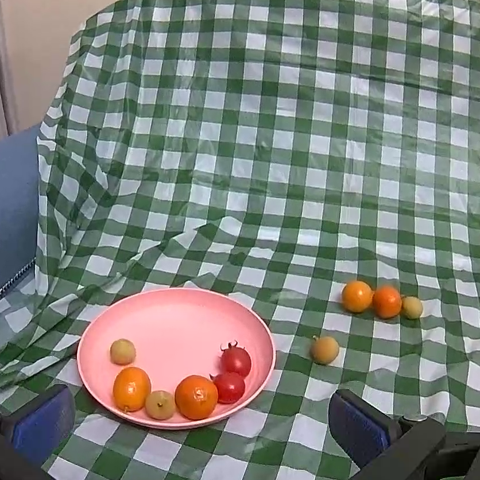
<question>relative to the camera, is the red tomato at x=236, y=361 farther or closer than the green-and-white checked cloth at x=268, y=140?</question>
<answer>closer</answer>
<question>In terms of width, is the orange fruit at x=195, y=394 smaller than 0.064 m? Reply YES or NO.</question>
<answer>YES</answer>
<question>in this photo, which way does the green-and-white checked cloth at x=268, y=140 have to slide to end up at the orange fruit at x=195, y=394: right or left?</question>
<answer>left</answer>
